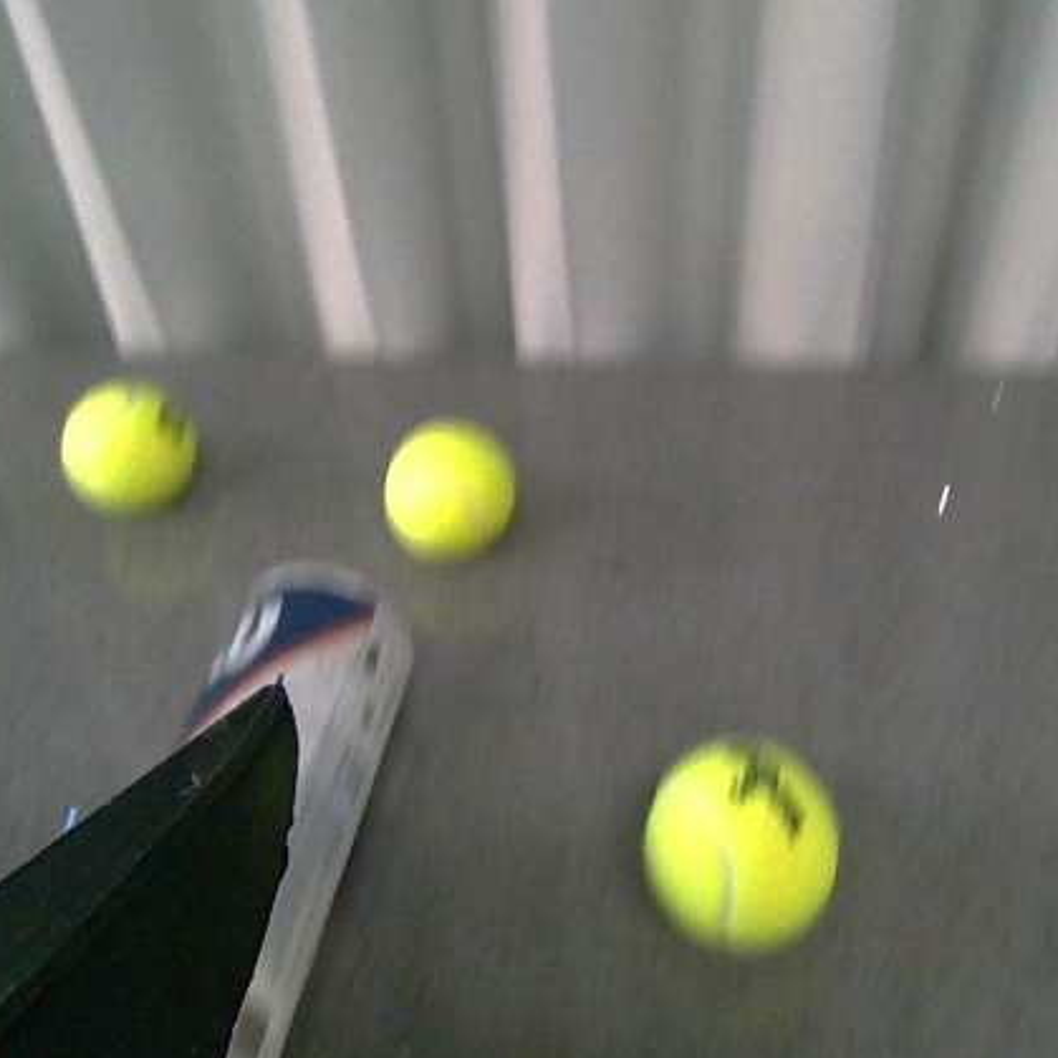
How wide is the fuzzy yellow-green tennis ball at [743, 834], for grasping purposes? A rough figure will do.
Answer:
The fuzzy yellow-green tennis ball at [743, 834] measures 7 cm across.
